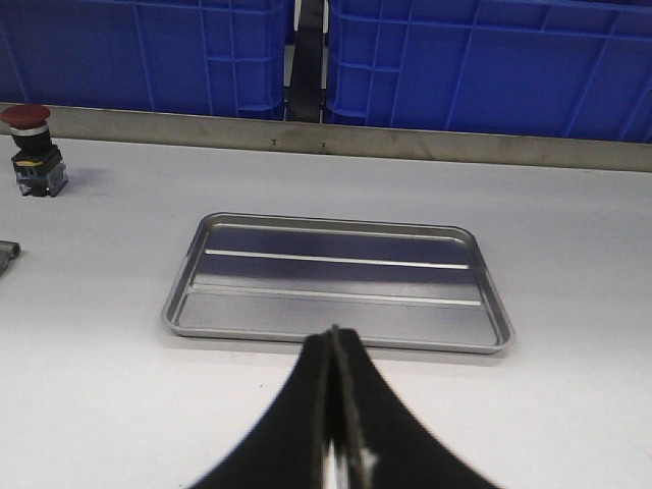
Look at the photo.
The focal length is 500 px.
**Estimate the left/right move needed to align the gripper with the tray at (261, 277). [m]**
Left 0.052 metres.

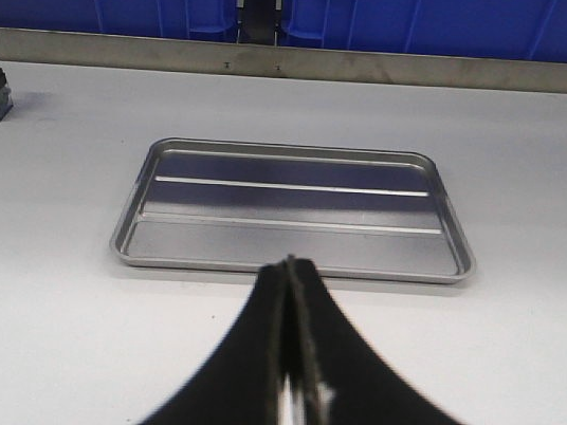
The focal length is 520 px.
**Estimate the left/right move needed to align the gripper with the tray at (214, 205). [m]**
Left 0.052 metres.

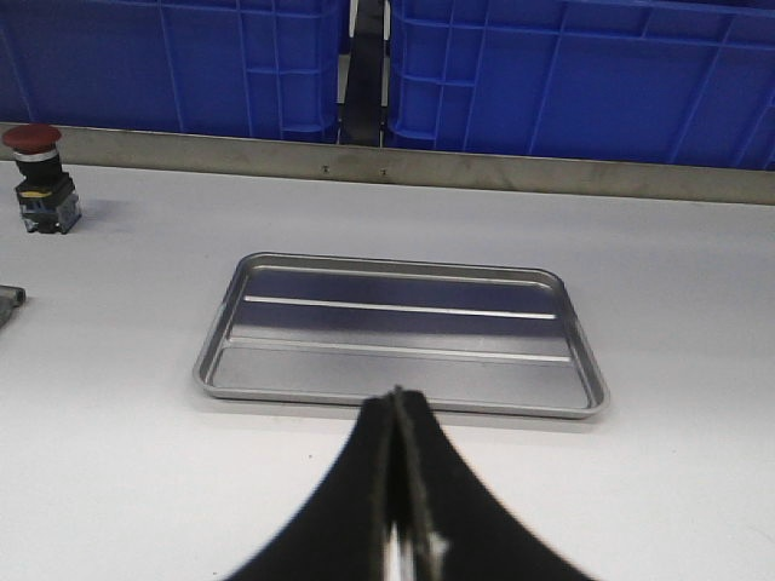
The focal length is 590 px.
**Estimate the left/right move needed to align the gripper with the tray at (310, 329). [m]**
Left 0.053 metres.

